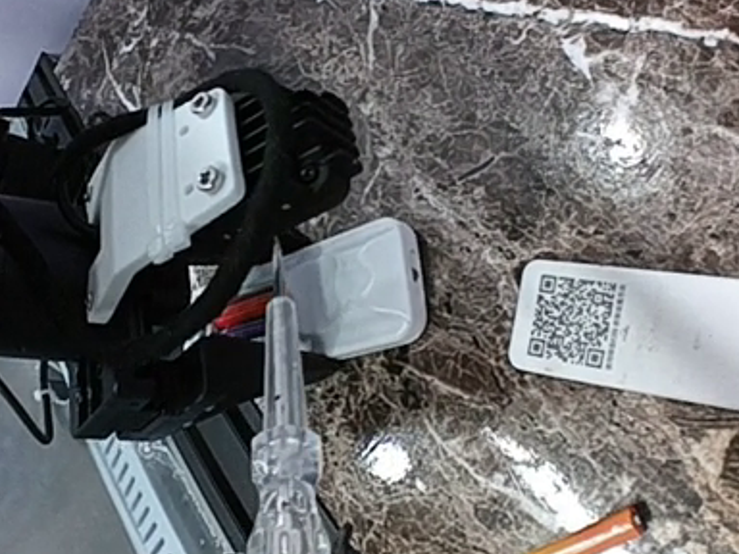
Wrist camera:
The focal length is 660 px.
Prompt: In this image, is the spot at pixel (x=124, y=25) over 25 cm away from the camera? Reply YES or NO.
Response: YES

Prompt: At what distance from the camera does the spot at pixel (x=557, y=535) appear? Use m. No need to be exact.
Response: The depth is 0.20 m.

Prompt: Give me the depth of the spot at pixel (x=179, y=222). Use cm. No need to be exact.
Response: About 16 cm.

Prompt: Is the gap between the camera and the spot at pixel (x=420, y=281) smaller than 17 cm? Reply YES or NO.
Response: NO

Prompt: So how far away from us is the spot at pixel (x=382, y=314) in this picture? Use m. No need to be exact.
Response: Maybe 0.24 m.

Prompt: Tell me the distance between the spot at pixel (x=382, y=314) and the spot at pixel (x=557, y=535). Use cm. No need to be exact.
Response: Around 10 cm, point to point.

